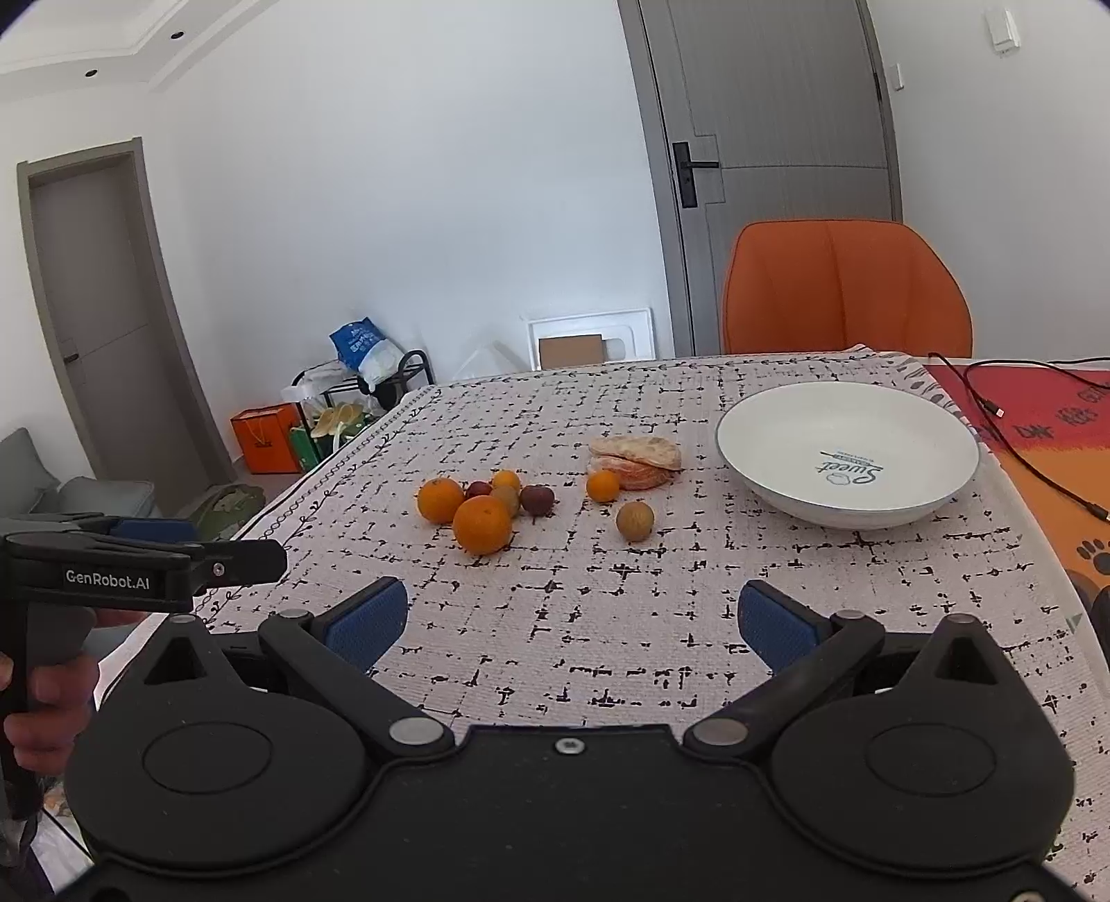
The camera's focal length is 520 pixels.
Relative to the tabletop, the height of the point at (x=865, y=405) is 25 mm.
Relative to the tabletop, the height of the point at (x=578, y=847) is 163 mm.
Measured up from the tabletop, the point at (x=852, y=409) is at 22 mm.
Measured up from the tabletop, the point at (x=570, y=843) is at 163 mm.
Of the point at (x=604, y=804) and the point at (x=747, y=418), the point at (x=604, y=804) is higher.
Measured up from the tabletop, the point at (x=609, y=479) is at 16 mm.
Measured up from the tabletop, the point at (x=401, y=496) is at 0 mm.
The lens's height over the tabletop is 214 mm.
